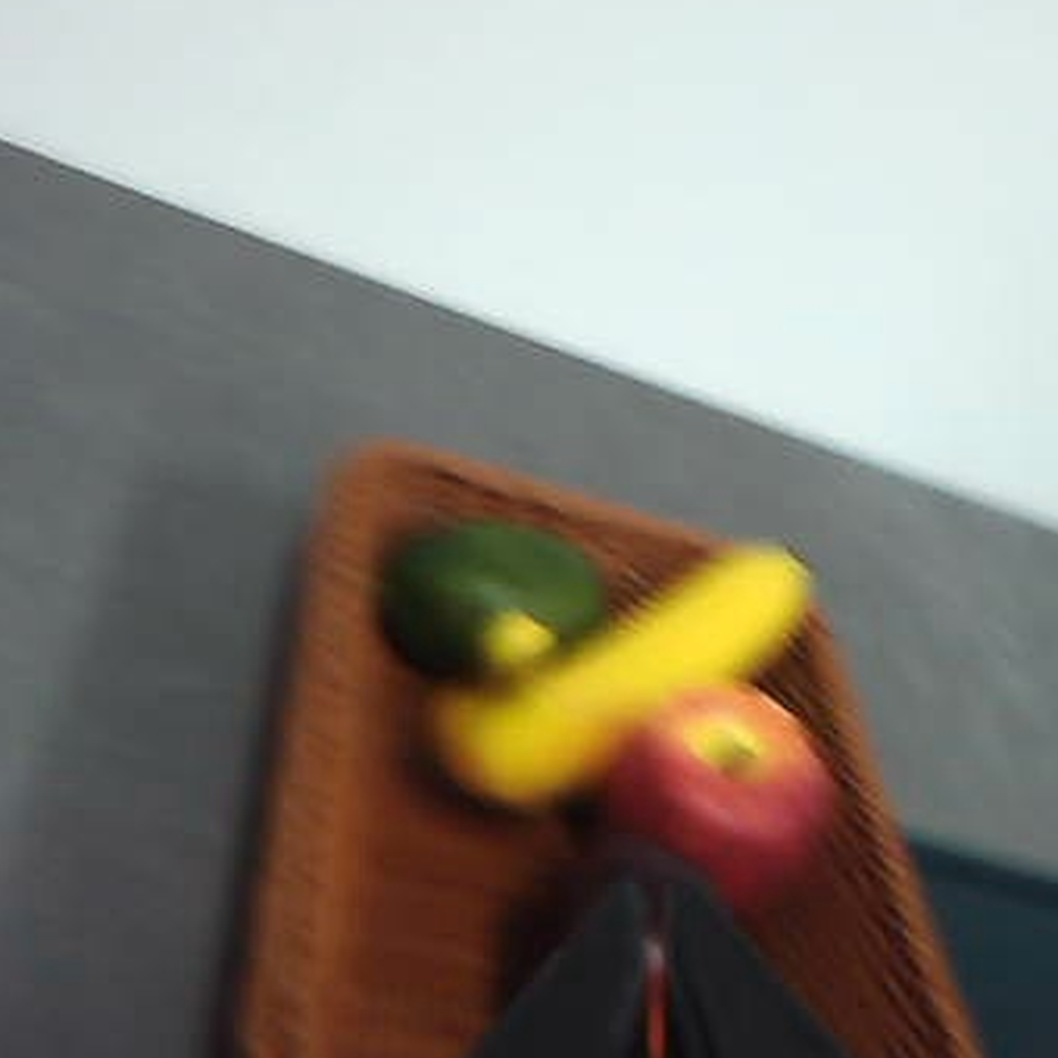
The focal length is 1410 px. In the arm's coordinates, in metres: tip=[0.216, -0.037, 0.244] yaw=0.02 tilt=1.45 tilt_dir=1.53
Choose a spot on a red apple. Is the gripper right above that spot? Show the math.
Red apple: at (728, 784)
Where the gripper would land: below the image
Gap right in the image ≈ 0.084 m
Gap up in the image ≈ 0.244 m
Image right, in the arm's axes = (cos(yaw), sin(yaw)) = (cos(0.02), sin(0.02)) = (1.000, 0.020)
Image up, in the arm's axes = (-sin(yaw), cos(yaw)) = (-0.020, 1.000)
Move = gap right × image right + gap up × image up = 0.084 × (1.000, 0.020) + 0.244 × (-0.020, 1.000) = (0.079, 0.246) m
Target = tip + move = (0.216, -0.037) + (0.079, 0.246) = (0.295, 0.209) m
Length of the move = √(0.079² + 0.246²) = 0.258 m
Lined up (within 0.02 m)? 0.258 ≥ 0.02, so no
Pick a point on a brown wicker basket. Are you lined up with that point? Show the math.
Brown wicker basket: at (407, 903)
Where the gripper would land: below the image
Gap right in the image ≈ 0.010 m
Gap up in the image ≈ 0.228 m
Image right, in the arm's axes = (cos(yaw), sin(yaw)) = (cos(0.02), sin(0.02)) = (1.000, 0.020)
Image up, in the arm's axes = (-sin(yaw), cos(yaw)) = (-0.020, 1.000)
Move = gap right × image right + gap up × image up = 0.010 × (1.000, 0.020) + 0.228 × (-0.020, 1.000) = (0.005, 0.228) m
Target = tip + move = (0.216, -0.037) + (0.005, 0.228) = (0.221, 0.191) m
Length of the move = √(0.005² + 0.228²) = 0.228 m
Lined up (within 0.02 m)? 0.228 ≥ 0.02, so no
